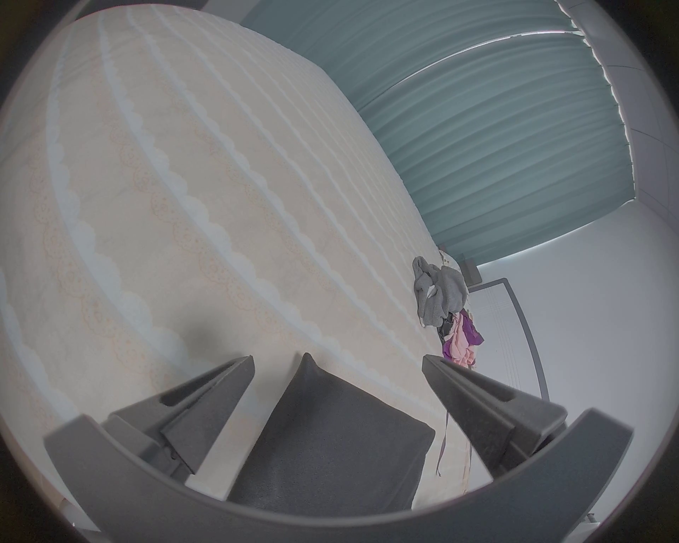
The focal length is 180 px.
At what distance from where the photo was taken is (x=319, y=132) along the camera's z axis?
323mm

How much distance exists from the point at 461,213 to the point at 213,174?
1.681 metres

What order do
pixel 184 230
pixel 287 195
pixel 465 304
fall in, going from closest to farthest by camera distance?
pixel 184 230 → pixel 287 195 → pixel 465 304

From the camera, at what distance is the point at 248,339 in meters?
0.120

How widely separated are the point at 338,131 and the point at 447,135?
114.8 centimetres

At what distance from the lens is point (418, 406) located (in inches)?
11.29

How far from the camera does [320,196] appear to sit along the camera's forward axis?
0.248 m

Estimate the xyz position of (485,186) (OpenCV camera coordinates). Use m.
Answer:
(1.138, -0.666, 1.102)

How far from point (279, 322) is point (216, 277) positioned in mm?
60

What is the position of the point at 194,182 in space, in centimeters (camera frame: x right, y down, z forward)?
(-11.7, -7.2, 11.5)

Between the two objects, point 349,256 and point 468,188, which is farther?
point 468,188

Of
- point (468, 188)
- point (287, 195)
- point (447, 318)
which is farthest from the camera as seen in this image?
point (468, 188)

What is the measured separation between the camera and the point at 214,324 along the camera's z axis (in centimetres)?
10.5

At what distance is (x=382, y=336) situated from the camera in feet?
0.847

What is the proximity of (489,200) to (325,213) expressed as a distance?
1.599 m

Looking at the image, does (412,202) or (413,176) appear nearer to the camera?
(412,202)

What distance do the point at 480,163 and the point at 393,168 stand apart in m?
0.765

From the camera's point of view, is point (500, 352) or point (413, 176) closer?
point (500, 352)

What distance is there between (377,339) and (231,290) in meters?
0.201

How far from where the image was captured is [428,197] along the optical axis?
134.0cm

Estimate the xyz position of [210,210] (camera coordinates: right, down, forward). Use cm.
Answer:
(-10.2, -4.9, 12.2)

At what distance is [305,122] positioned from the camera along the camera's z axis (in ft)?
0.957

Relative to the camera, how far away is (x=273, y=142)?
20.2cm
